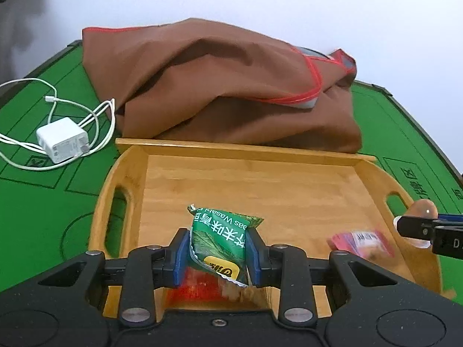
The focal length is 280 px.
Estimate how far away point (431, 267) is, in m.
0.232
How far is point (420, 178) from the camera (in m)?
0.421
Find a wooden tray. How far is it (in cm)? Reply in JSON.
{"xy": [309, 195], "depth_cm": 32.6}
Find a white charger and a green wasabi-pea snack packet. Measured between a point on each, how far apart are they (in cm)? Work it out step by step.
White charger: at (62, 138), depth ≈ 30.6 cm
Green wasabi-pea snack packet: at (217, 234), depth ≈ 14.4 cm
Gap in the image plane ≈ 20.7 cm
Depth gap = 30.6 − 14.4 = 16.2 cm
Distance = √(gap in the image plane² + depth gap²) = √(20.7² + 16.2²) = 26.3 cm
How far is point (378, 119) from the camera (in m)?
0.584
